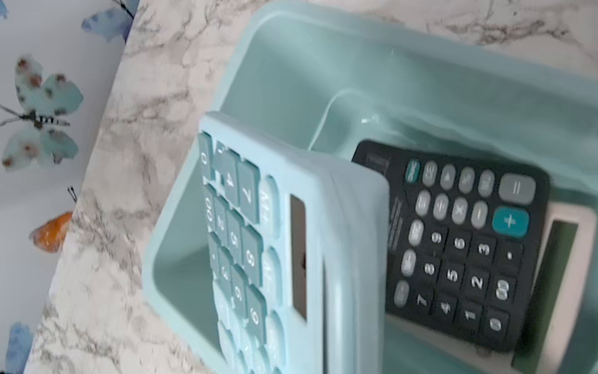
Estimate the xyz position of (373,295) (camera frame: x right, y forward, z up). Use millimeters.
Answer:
(14, 77, -19)

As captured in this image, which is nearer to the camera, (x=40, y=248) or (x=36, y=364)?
(x=36, y=364)

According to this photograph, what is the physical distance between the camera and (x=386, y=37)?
22.9 centimetres

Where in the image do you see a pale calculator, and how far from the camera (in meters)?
(553, 290), 0.240 meters

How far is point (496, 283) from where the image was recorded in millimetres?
254

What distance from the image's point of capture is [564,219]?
24.4cm

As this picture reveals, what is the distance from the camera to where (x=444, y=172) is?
0.940 feet

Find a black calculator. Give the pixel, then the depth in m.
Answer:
(461, 246), 0.270 m

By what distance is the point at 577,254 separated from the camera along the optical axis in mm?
236

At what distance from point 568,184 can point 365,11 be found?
250mm

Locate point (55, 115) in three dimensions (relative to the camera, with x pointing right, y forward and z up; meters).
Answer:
(-0.336, 0.629, 0.092)

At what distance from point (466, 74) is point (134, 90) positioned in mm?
493

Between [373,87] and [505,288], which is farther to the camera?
[373,87]

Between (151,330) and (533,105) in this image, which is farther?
(151,330)

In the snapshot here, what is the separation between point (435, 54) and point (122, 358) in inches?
18.48

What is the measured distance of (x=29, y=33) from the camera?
582 millimetres

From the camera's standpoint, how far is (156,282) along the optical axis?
0.916ft

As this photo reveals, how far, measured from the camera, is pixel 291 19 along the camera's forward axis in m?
0.270

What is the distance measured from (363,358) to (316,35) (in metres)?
0.231
